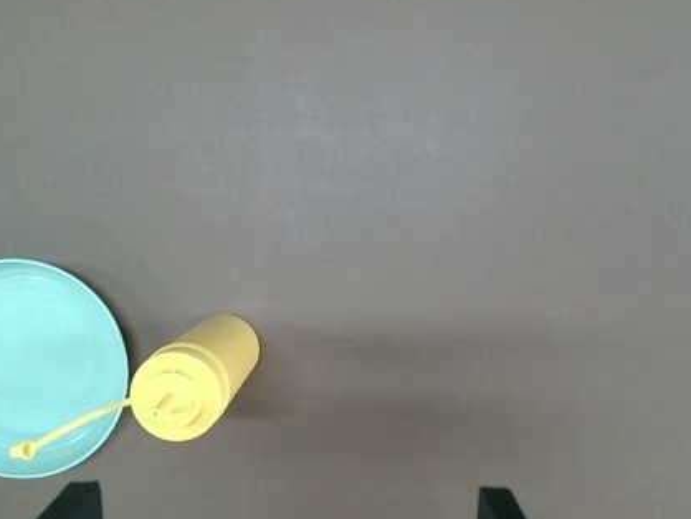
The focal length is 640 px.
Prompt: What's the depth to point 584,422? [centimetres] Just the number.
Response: 58.6

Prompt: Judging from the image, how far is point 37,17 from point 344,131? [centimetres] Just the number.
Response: 29.3

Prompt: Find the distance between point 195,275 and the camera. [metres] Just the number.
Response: 0.580

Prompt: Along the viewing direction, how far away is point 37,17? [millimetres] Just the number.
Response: 567

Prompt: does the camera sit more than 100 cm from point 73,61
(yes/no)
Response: no

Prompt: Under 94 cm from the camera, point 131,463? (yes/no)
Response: yes

